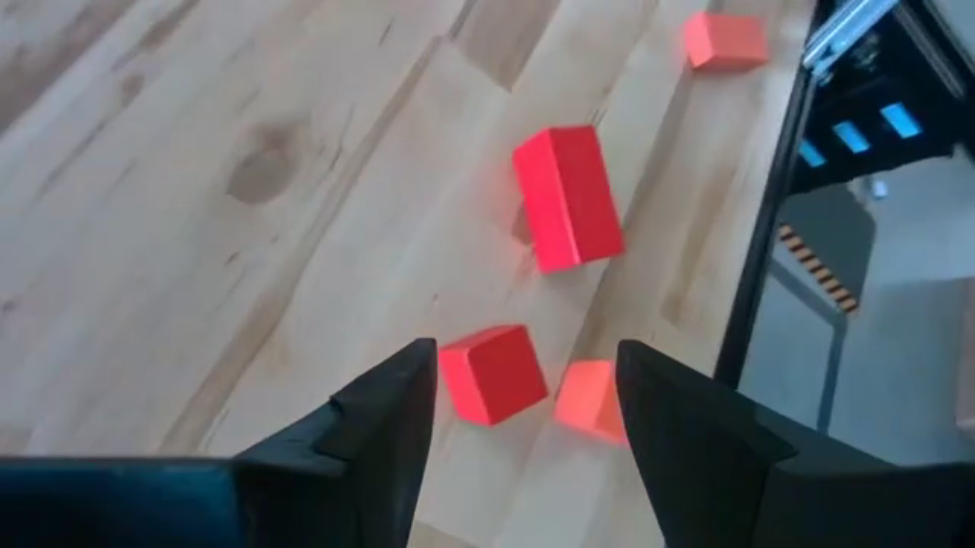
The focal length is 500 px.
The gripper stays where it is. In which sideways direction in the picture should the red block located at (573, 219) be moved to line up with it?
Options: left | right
left
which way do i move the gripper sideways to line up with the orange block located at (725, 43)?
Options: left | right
right
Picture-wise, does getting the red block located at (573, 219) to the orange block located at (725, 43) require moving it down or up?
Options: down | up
up
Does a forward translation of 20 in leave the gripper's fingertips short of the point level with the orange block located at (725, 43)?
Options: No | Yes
No
